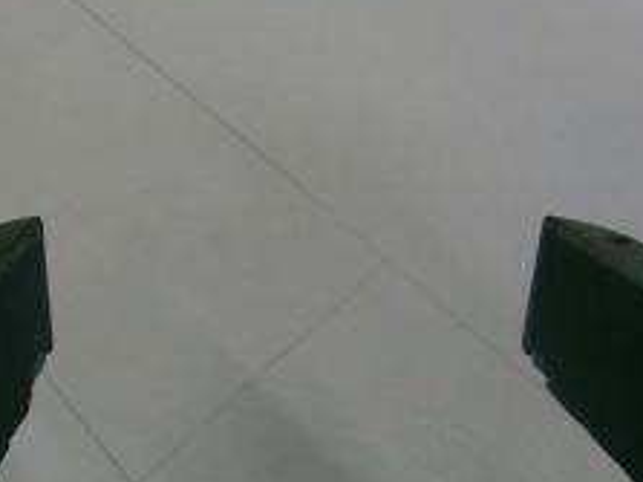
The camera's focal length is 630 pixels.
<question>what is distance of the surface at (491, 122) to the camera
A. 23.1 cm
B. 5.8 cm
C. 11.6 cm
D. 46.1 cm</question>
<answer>A</answer>
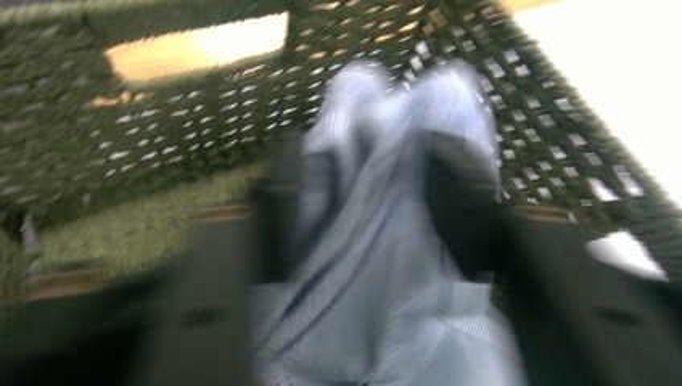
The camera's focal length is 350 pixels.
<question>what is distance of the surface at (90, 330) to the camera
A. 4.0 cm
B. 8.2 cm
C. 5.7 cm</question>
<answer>C</answer>
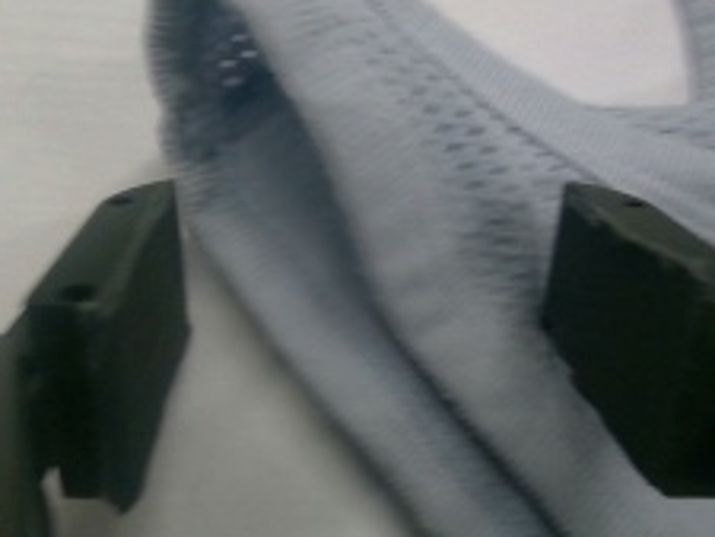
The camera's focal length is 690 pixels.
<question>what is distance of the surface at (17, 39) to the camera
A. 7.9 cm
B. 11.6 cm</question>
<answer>B</answer>
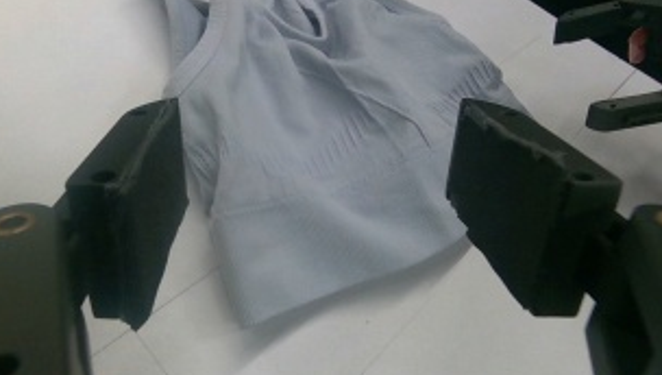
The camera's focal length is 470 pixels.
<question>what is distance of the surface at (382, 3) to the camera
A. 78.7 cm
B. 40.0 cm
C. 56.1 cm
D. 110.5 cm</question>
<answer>B</answer>
